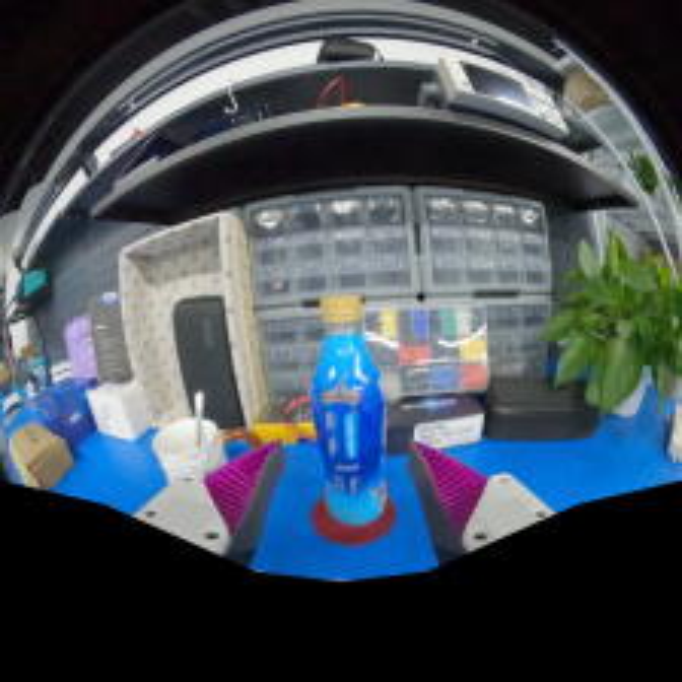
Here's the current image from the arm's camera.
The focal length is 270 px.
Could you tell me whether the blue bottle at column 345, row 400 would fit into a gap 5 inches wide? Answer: yes
